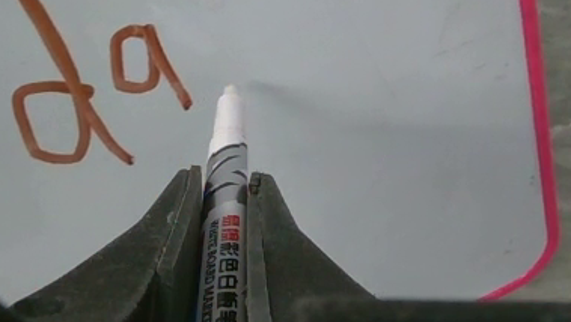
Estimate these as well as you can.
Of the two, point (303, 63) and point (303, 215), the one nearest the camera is point (303, 63).
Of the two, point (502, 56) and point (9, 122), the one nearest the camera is point (9, 122).
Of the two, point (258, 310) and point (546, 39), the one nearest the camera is point (258, 310).
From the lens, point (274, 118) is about 21cm away.
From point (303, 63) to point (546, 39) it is 21cm.
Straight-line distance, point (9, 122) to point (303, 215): 11cm.
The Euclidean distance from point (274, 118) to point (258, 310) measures 14cm.
